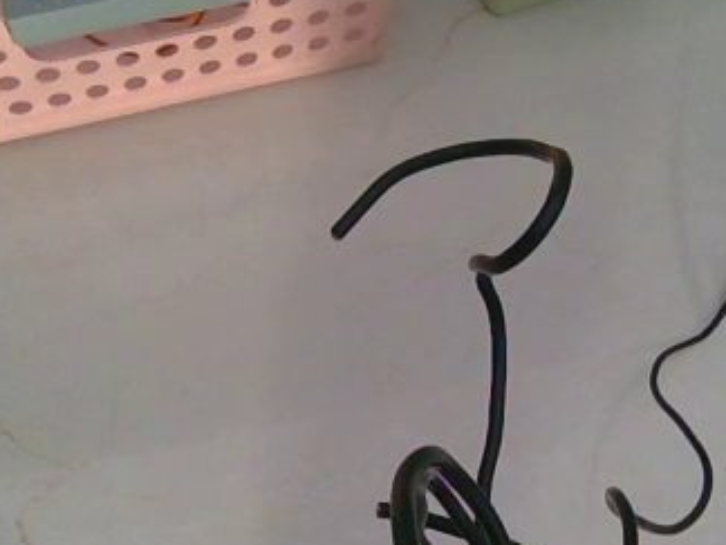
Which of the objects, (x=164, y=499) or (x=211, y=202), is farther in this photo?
(x=211, y=202)

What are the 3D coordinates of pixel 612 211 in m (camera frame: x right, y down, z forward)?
(0.101, -0.024, 0.359)

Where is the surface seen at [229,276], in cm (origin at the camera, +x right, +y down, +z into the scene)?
(-5.1, 0.2, 34.2)

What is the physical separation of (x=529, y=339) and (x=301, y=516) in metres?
0.109

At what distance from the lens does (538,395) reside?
325 mm

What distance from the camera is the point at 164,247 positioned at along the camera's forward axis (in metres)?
0.347

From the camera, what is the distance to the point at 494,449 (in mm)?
314

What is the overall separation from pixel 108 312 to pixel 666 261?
21.8 centimetres

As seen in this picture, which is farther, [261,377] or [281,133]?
[281,133]

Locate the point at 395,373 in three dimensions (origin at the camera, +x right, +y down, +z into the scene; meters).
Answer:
(0.012, 0.038, 0.327)

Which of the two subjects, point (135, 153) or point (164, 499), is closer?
point (164, 499)

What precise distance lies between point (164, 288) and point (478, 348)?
0.122 m

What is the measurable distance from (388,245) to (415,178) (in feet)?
0.106

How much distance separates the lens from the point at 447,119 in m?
0.375

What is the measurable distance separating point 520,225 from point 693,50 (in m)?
0.120

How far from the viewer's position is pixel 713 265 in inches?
13.77

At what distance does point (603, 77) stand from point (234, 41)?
6.25 inches

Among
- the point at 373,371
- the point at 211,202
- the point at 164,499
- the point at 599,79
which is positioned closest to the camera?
the point at 164,499

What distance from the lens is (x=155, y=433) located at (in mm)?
315

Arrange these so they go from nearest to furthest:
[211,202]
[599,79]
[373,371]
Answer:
[373,371], [211,202], [599,79]

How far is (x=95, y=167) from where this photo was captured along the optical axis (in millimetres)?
361

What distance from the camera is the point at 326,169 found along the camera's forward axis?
1.192 ft

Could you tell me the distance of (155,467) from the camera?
1.017ft
